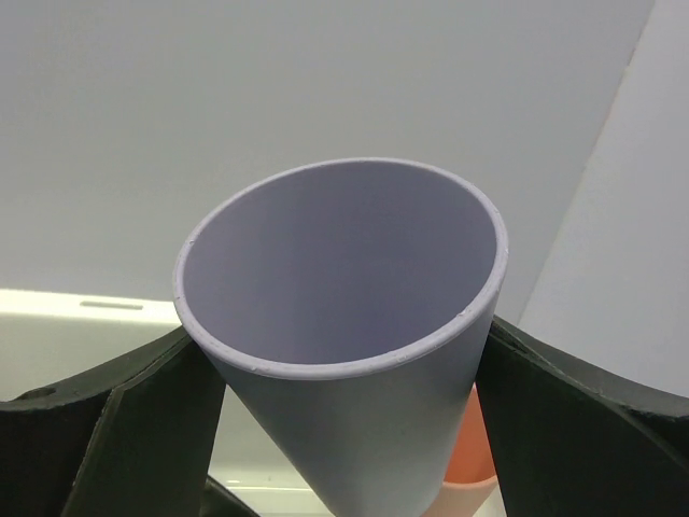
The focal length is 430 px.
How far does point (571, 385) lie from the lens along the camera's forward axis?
79mm

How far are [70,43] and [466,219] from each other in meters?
0.25

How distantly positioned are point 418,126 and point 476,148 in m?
0.05

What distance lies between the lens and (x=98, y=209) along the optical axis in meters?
0.28

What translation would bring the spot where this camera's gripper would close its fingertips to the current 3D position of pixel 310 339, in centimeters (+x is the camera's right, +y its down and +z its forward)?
(-1.5, 1.1, 1.7)

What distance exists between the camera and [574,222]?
0.37 metres

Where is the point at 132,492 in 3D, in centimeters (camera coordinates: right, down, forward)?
(-4.3, 4.4, 8.1)

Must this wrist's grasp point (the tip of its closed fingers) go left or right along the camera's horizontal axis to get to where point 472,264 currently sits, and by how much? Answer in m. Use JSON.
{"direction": "right", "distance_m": 0.036}

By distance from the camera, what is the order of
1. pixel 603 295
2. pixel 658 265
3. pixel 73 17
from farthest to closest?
pixel 603 295 > pixel 658 265 > pixel 73 17

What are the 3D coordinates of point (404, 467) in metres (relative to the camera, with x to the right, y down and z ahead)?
(0.015, 0.058, 0.120)

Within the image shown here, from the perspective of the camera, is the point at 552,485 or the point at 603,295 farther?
the point at 603,295

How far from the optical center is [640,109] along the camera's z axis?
31.6cm

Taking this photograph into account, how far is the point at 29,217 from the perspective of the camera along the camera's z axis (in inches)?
10.82

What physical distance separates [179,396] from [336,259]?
74 millimetres

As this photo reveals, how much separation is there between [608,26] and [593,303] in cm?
21.1

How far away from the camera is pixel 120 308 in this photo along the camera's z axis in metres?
0.27

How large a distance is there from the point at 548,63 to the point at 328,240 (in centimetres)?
25.7

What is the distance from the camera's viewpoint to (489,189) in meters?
0.35

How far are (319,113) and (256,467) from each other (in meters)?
0.28

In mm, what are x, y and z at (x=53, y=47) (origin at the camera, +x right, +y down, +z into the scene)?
(-169, -122, 235)

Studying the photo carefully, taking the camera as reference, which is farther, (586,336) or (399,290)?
(586,336)

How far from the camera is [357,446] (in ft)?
0.33

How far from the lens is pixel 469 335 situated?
88 mm

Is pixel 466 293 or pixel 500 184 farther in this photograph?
pixel 500 184

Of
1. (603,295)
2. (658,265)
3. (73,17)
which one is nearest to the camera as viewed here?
(73,17)

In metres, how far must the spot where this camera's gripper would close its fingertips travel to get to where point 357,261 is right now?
0.02

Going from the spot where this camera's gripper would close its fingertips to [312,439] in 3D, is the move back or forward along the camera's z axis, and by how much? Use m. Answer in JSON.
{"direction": "back", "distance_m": 0.050}
